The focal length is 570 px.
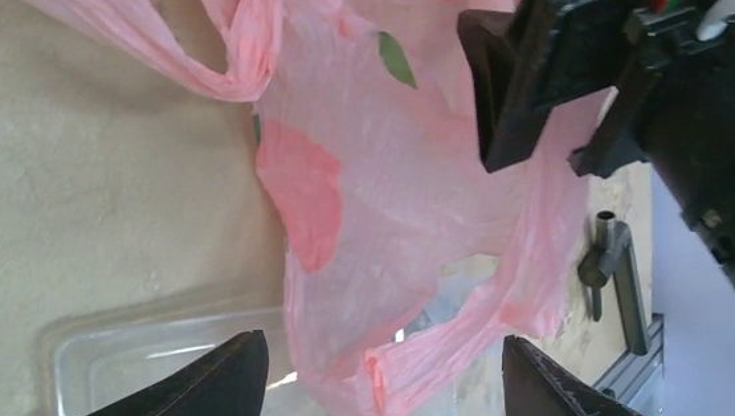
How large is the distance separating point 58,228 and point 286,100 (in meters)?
0.109

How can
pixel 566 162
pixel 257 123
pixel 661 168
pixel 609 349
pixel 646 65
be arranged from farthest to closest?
1. pixel 609 349
2. pixel 257 123
3. pixel 566 162
4. pixel 661 168
5. pixel 646 65

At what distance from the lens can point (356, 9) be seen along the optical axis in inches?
13.15

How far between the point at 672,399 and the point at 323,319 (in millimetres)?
707

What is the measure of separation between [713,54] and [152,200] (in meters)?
0.218

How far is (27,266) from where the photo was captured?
0.217 meters

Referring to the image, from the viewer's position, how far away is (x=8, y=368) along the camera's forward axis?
21.2 centimetres

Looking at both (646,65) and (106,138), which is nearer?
(646,65)

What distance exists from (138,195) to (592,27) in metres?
0.186

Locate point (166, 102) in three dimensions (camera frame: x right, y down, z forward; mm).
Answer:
(-85, -44, 254)

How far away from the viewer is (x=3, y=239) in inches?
8.32

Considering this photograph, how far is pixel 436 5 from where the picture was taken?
387 mm

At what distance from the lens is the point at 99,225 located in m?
0.235

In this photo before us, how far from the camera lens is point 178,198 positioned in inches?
10.17

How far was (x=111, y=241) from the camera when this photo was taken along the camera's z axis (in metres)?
0.238

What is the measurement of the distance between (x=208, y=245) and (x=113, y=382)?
0.070 metres

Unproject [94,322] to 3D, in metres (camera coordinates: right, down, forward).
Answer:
(-0.109, 0.046, 0.233)

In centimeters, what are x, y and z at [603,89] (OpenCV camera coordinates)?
(8.7, -4.3, 20.6)

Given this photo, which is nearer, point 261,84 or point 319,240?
point 261,84

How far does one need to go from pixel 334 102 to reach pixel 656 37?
0.506 ft

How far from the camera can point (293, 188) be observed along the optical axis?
0.289m

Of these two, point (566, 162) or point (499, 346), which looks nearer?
point (566, 162)

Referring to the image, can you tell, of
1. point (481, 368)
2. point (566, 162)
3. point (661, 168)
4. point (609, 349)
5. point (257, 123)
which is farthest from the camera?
point (609, 349)
